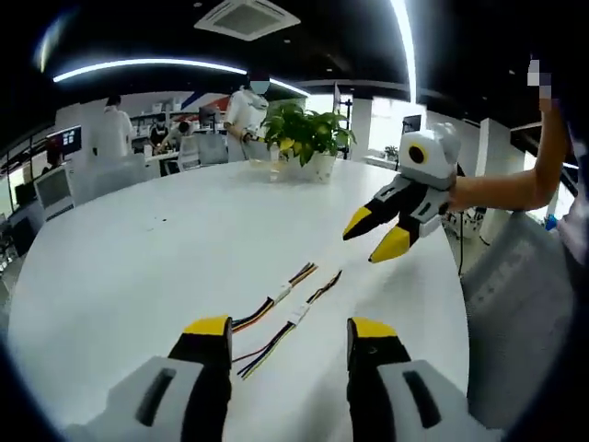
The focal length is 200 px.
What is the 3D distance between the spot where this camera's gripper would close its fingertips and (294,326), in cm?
7.6

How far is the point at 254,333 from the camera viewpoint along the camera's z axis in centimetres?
16.9

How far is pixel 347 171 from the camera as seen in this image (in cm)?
113.0

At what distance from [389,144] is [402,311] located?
17.211 ft

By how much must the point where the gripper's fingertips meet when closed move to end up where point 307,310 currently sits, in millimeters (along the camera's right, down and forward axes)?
(19, 40, 78)

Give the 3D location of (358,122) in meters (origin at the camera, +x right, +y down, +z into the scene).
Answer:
(1.801, -2.952, 4.565)

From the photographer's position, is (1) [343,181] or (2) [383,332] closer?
(2) [383,332]

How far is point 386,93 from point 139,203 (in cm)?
560.3

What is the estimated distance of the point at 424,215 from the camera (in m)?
0.183

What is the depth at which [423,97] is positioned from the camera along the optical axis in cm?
312.2

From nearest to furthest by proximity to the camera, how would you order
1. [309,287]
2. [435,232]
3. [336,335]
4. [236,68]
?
[336,335]
[309,287]
[435,232]
[236,68]

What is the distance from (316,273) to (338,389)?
16.3cm

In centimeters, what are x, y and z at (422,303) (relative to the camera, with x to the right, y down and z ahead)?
(17.4, 10.0, 20.4)

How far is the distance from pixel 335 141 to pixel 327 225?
1.459 ft

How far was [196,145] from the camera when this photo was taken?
2215 millimetres

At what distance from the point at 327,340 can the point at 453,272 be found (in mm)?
283

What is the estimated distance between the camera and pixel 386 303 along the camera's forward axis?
0.690 feet

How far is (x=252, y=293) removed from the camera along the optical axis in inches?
8.66

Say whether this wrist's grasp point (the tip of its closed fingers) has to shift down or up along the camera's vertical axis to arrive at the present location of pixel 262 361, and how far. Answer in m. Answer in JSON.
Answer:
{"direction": "down", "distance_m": 0.067}

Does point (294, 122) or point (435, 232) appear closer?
point (435, 232)

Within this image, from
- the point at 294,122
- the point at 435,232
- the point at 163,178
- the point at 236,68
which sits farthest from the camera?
the point at 236,68

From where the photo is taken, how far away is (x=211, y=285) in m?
0.224

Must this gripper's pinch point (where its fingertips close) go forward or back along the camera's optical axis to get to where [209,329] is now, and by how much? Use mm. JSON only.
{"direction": "back", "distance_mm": 40}

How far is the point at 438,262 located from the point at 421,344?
0.208 m

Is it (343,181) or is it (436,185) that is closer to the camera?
(436,185)

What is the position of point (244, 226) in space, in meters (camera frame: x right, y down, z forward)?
(-0.097, -0.004, 0.378)

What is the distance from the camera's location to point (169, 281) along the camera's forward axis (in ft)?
0.712
